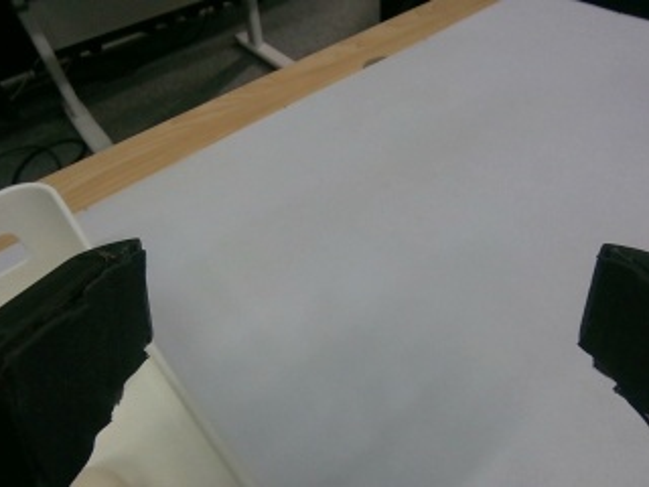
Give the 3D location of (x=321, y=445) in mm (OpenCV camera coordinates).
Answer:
(-2, 100, 218)

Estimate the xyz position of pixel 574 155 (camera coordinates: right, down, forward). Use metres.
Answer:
(0.203, -0.072, 0.355)

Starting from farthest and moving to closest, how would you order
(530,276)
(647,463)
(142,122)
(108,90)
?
(108,90) → (142,122) → (530,276) → (647,463)

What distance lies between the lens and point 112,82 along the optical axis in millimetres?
1736

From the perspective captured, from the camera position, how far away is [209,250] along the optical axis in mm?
305

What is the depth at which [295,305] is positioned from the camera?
273 millimetres

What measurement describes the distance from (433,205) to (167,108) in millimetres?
1497

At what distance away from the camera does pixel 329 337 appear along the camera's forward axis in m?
0.257

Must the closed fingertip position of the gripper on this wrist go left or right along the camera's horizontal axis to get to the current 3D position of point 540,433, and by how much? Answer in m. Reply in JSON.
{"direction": "right", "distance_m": 0.097}

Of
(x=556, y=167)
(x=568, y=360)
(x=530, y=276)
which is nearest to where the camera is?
(x=568, y=360)

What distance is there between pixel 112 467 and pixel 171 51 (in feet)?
6.497

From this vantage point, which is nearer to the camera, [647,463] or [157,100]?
[647,463]

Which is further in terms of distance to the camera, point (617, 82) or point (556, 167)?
point (617, 82)

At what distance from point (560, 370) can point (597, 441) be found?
0.123ft

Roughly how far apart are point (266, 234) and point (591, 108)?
0.316 meters

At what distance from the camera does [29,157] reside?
145.3 centimetres

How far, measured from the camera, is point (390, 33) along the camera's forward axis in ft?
1.828

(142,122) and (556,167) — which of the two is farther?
(142,122)

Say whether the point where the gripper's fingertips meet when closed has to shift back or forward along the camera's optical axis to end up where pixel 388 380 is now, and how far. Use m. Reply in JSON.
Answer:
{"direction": "forward", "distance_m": 0.126}

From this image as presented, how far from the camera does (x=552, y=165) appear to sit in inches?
13.69

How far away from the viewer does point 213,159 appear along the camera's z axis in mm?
375

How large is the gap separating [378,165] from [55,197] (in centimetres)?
23.2

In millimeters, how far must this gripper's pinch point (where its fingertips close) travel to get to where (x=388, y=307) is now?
163

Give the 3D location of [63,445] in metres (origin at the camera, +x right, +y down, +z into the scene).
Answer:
(-0.037, 0.029, 0.062)

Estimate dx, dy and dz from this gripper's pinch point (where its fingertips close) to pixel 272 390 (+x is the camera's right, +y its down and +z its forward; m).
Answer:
(-0.038, 0.073, 0.125)

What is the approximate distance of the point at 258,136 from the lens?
39.2 centimetres

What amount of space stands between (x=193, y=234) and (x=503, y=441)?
0.233m
